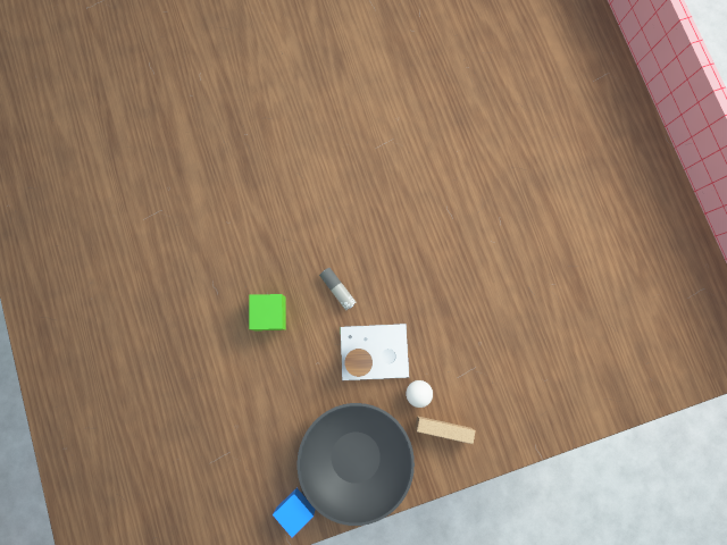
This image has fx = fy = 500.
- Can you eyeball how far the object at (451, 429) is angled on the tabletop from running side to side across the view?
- About 12°
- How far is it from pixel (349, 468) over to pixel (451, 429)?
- About 16 cm
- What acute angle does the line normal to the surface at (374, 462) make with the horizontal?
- About 88°
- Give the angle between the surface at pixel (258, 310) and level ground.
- About 0°
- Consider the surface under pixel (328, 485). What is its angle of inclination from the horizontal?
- About 30°
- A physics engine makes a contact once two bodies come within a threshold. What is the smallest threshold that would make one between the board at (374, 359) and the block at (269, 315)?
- About 9 cm
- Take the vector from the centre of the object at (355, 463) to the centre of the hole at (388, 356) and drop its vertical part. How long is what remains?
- About 16 cm
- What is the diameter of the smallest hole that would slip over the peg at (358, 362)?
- About 4 cm
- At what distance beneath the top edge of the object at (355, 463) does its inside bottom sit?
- About 4 cm
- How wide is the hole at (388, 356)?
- About 2 cm
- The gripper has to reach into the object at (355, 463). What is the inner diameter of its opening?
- About 16 cm
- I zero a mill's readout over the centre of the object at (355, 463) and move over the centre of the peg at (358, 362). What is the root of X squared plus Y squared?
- About 14 cm
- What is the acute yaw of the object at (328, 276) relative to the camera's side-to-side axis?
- About 53°
